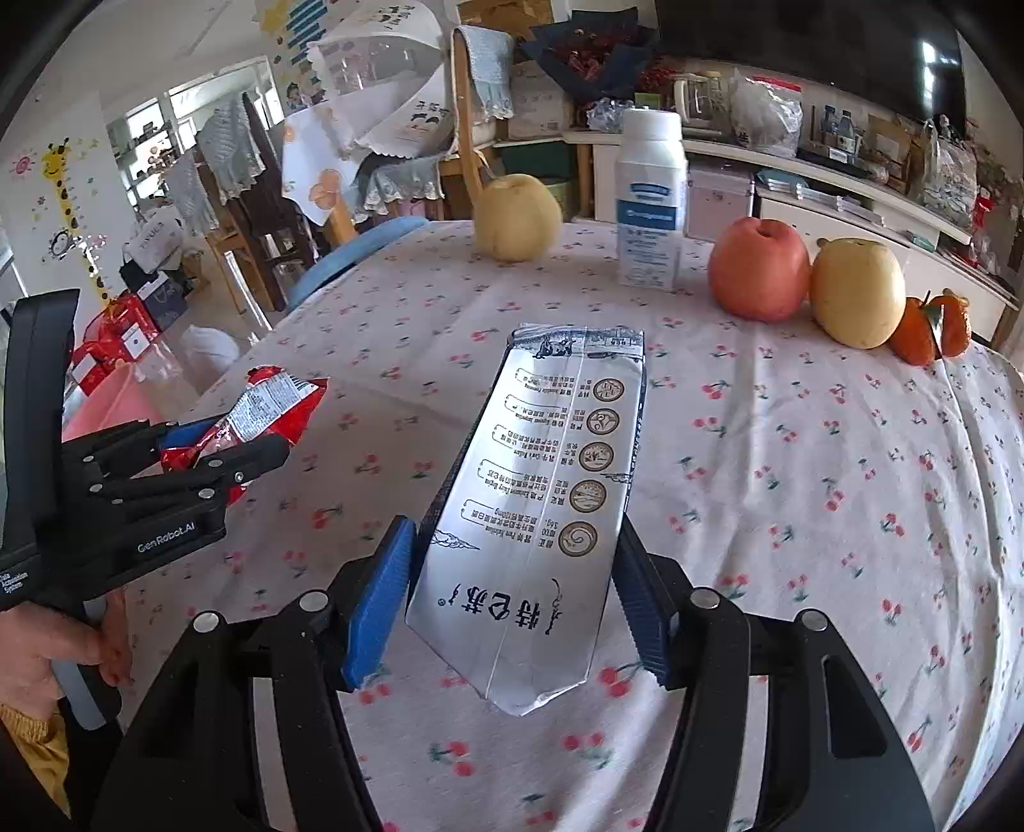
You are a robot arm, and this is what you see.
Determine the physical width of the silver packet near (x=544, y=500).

Approximately 5 cm

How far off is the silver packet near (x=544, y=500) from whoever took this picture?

Approximately 11 cm

